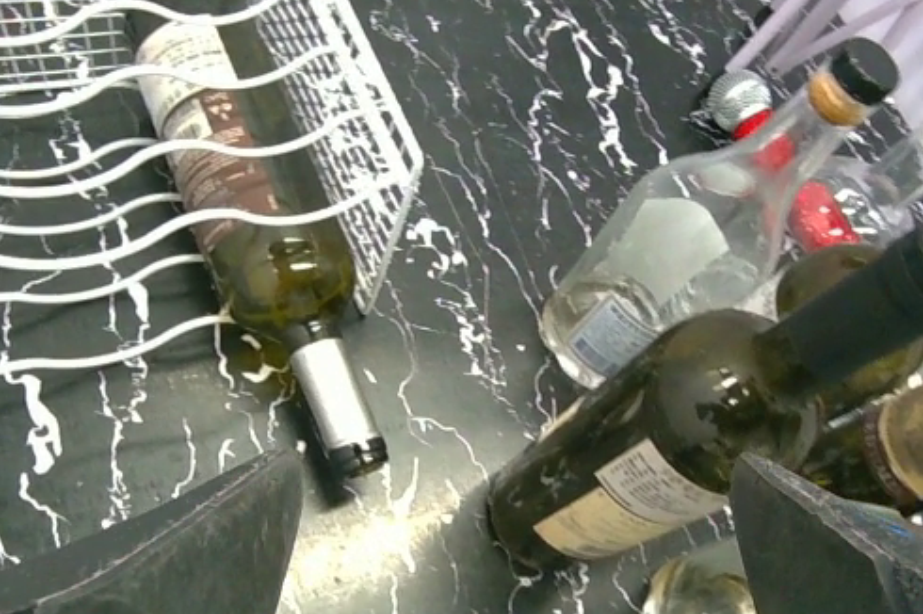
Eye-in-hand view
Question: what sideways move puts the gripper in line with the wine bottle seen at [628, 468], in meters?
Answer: 0.043 meters right

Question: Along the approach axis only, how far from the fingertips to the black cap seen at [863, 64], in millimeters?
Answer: 205 millimeters

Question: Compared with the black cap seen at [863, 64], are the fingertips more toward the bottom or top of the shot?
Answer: bottom

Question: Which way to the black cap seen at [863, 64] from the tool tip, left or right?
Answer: right

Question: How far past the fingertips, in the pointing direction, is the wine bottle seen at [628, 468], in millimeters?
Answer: 81 millimeters

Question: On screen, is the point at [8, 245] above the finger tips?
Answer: yes

